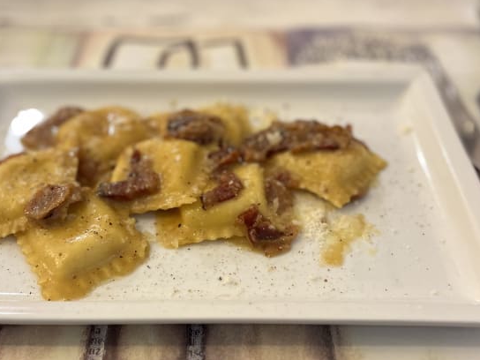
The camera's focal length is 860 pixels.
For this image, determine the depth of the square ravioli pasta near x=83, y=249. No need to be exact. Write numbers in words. forty-four centimetres
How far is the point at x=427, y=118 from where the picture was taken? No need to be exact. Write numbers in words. fifty-one centimetres
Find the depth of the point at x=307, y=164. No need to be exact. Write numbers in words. forty-nine centimetres
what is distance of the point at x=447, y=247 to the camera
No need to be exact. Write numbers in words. forty-five centimetres
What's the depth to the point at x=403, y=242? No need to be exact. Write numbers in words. forty-six centimetres
